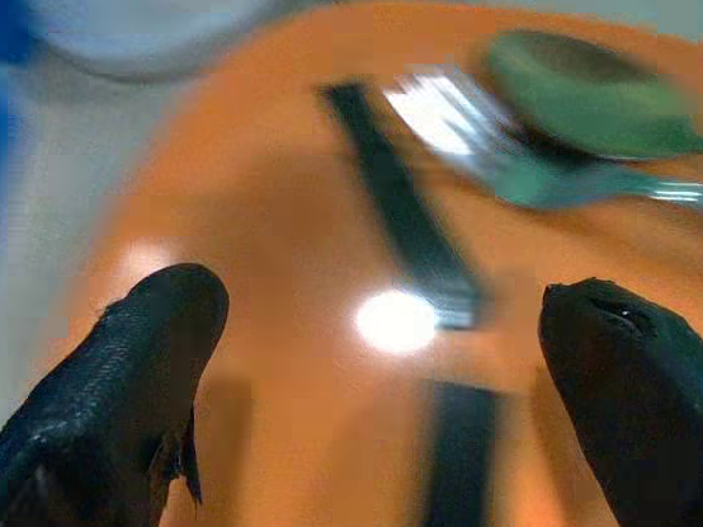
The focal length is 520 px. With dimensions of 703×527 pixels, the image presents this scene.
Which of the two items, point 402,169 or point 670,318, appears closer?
point 670,318

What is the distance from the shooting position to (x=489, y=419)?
0.395ft

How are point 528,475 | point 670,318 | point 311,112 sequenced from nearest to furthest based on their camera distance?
point 670,318 < point 528,475 < point 311,112

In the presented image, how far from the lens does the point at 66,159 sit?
18.2 centimetres

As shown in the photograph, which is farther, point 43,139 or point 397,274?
point 43,139

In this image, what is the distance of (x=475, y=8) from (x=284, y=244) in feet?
0.34

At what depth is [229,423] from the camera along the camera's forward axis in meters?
0.12

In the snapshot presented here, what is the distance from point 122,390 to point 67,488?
0.038 feet

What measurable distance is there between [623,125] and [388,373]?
0.09m

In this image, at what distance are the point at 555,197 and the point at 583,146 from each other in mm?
15

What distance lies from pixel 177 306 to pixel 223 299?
0.074ft

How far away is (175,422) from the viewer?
0.257 feet

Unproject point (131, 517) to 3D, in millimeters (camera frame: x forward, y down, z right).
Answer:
(66, 33, -28)

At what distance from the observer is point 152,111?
0.614ft

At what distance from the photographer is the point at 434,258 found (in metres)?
0.14

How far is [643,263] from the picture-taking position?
13.3cm

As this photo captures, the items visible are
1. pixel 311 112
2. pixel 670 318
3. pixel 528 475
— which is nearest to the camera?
pixel 670 318

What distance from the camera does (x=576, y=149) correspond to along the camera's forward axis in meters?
0.14

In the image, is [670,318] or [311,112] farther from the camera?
[311,112]

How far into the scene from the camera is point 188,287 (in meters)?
0.09

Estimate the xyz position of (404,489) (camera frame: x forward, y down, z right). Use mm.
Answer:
(115, 50, 12)

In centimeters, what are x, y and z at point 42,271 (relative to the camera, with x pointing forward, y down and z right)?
(16.0, 0.2, -9.8)
